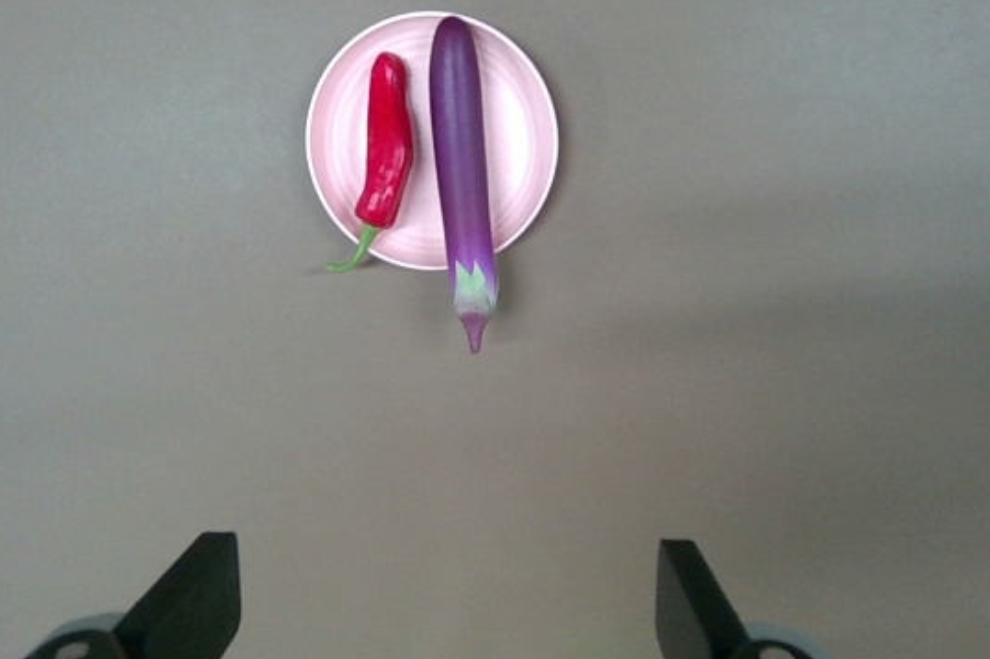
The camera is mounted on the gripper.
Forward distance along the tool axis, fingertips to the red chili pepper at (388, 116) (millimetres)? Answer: 390
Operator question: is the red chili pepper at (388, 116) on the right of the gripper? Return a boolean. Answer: False
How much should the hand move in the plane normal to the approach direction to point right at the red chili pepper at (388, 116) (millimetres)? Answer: left by 70 / up by 177
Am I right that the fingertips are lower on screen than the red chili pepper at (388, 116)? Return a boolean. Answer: True
